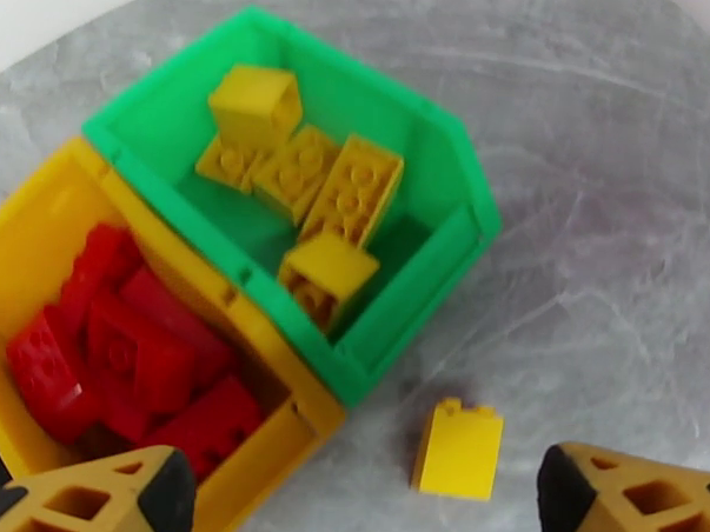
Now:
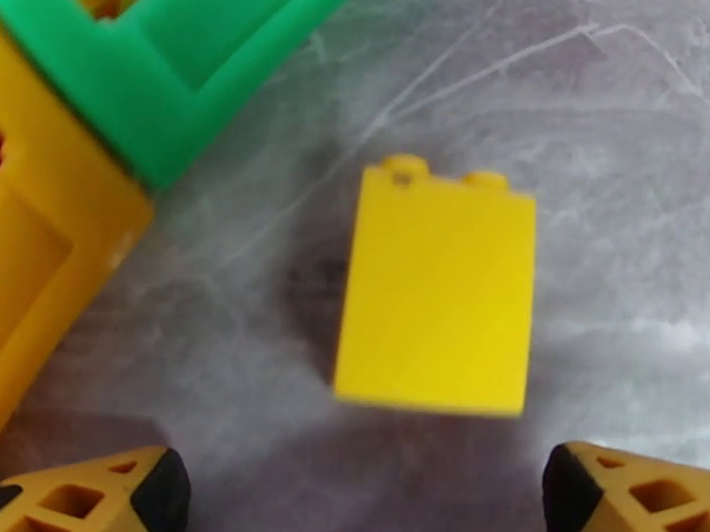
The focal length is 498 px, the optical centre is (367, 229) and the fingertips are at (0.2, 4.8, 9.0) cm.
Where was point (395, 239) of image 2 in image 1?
[444, 436]
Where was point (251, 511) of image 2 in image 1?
out of view
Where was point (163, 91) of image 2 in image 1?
[358, 375]
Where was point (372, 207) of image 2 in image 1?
[437, 424]
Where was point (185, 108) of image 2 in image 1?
[366, 383]
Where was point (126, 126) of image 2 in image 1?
[344, 390]
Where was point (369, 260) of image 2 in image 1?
[433, 443]
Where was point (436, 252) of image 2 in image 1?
[459, 441]
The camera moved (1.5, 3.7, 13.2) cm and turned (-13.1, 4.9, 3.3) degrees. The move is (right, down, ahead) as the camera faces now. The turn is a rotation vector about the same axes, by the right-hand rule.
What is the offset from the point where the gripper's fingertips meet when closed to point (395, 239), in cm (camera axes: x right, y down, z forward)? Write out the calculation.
Same point in image 1: (444, 436)
Lens distortion: too large to triangulate
Depth by eye ≈ 8.1 cm
Right of the camera = (x - centre x) × depth / focal length = (395 - 367) × 8.1 / 498 = 0.5 cm
Down from the camera = (y - centre y) × depth / focal length = (239 - 229) × 8.1 / 498 = 0.2 cm
Offset = (right, down, depth) - fingertips = (0.5, 0.2, 8.1) - (0.2, 4.8, 9.0) = (0.3, -4.6, -0.9) cm
Would closing now pinch that exact spot? no
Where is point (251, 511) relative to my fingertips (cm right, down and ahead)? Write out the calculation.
Same point in image 1: out of view, so can't triangulate
Depth by eye ≈ 9.4 cm
Right of the camera ≈ -2.6 cm
Down from the camera ≈ 6.2 cm
Offset = (right, down, depth) - fingertips = (-2.6, 6.2, 9.4) - (0.2, 4.8, 9.0) = (-2.8, 1.4, 0.4) cm
Would closing now pinch that exact spot? maybe
